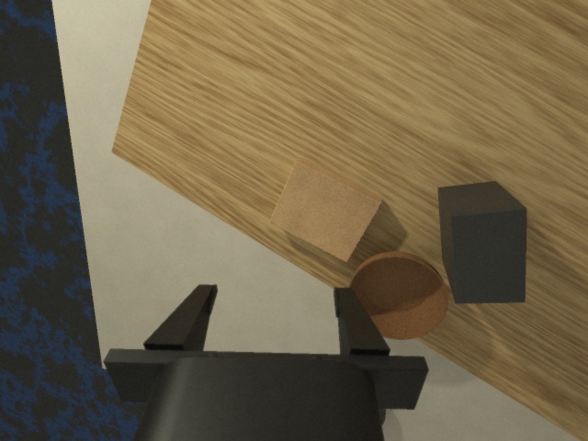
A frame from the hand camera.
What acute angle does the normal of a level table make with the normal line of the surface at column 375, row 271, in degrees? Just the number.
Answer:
0
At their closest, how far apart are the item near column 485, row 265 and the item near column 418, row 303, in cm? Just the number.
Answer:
0.5
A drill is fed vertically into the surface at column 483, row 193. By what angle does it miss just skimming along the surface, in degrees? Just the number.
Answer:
0
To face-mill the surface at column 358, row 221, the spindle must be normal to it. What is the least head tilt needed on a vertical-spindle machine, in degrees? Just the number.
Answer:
0
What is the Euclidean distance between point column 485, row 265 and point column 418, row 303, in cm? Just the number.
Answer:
12.1
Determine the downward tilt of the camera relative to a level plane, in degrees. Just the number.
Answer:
65
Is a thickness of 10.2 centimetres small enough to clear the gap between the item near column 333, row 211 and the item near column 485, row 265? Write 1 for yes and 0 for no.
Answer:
0
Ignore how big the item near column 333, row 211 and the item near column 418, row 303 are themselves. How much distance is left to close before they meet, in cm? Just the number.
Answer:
1.2
